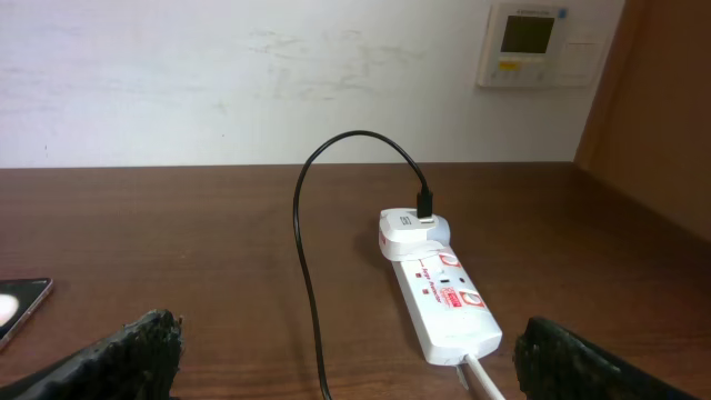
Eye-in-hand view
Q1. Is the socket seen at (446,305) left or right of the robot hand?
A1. Right.

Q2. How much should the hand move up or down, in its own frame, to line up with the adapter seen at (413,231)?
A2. 0.103 metres down.

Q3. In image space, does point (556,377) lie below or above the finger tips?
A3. Below.

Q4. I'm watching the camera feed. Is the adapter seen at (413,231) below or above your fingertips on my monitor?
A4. Above.

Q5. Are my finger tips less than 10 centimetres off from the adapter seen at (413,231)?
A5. No.

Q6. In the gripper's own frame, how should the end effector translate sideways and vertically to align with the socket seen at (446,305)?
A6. 0.079 metres right / 0.140 metres down.

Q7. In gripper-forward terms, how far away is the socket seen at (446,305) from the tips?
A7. 0.172 metres.

